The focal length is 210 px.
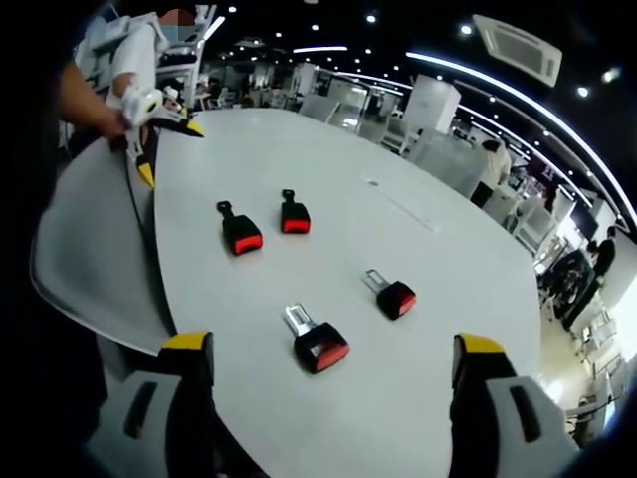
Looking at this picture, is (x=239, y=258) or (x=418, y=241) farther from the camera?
(x=418, y=241)

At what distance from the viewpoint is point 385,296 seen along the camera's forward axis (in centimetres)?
28.2

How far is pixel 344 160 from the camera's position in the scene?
75.9 centimetres

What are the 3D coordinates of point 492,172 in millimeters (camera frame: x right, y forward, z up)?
(2213, 2043, 946)

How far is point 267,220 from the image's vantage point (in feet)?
1.24

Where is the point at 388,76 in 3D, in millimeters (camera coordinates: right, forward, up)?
(2023, 4999, 5426)

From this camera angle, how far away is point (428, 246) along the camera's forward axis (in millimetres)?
450

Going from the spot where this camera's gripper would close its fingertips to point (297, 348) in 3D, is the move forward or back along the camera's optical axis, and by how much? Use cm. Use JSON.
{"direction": "forward", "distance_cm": 8.1}

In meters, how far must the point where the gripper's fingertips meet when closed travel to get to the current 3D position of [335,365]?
0.12

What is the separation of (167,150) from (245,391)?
2.567 feet

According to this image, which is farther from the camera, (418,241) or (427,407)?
(418,241)

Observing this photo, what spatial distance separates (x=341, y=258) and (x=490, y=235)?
2.268ft

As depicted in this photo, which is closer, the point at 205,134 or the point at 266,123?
the point at 205,134

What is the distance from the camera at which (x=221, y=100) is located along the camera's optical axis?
12.530 feet

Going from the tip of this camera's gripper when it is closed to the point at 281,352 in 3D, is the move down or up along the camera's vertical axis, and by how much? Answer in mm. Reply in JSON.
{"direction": "down", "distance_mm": 60}

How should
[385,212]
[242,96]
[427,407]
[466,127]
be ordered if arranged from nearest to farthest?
[427,407] → [385,212] → [242,96] → [466,127]

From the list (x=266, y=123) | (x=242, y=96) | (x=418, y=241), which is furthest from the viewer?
(x=242, y=96)

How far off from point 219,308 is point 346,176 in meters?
0.54

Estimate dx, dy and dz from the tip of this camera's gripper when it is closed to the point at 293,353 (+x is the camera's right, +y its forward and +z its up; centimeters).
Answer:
(-4.1, 8.8, -6.2)

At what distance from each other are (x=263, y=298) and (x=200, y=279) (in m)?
0.09

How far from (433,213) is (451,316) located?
0.40 meters

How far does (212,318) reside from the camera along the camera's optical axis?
0.21 meters

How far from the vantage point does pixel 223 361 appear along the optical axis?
0.593 feet

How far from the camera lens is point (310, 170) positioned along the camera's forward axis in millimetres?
601

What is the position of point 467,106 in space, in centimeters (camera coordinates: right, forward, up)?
(439.4, 438.3, 428.6)

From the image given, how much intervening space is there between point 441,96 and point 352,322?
5954mm

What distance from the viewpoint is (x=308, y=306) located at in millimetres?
266
